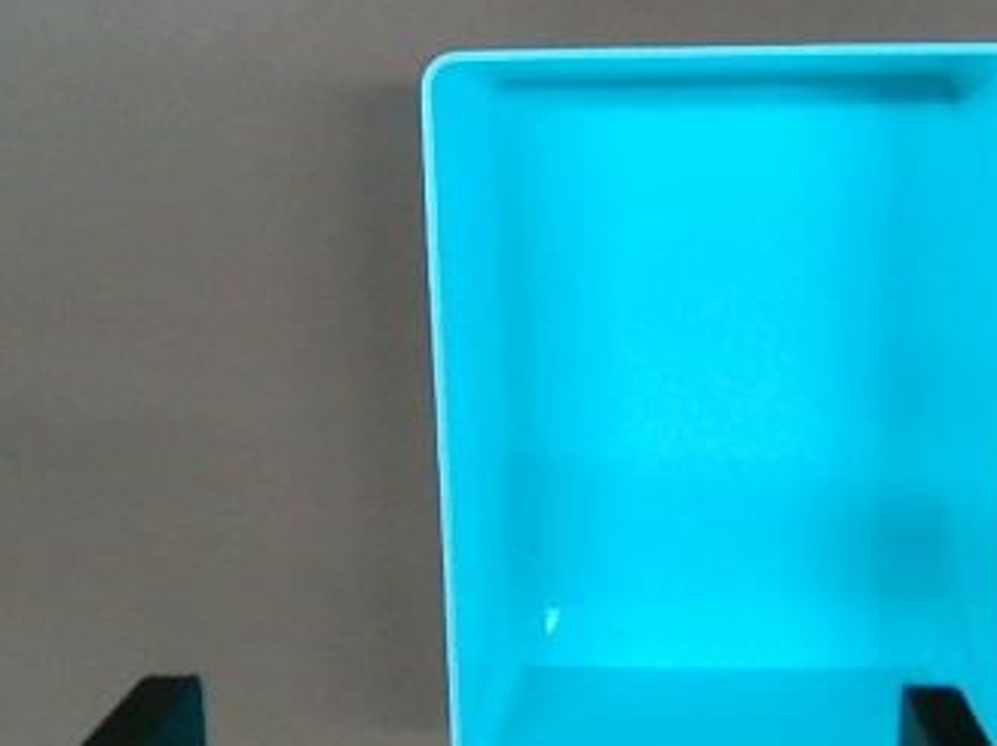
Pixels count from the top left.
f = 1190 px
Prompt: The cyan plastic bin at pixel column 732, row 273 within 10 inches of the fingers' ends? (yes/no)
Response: no

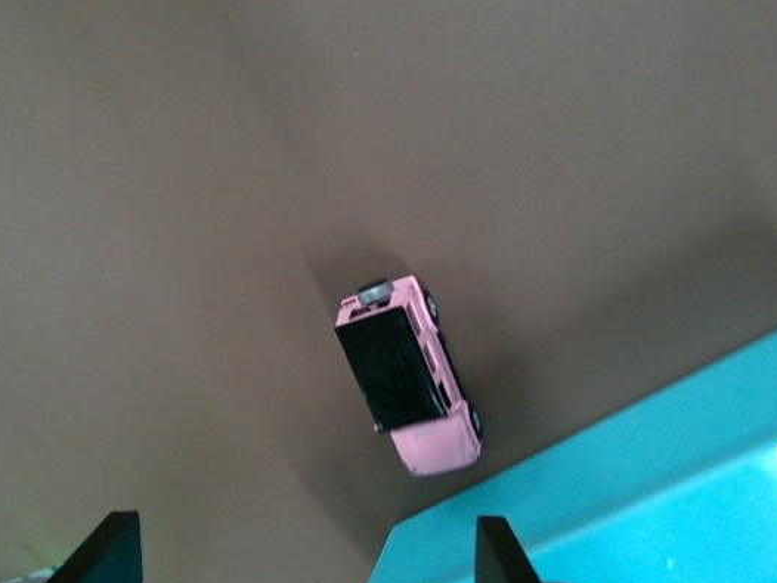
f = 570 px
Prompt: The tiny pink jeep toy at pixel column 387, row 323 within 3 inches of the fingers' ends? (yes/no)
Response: no

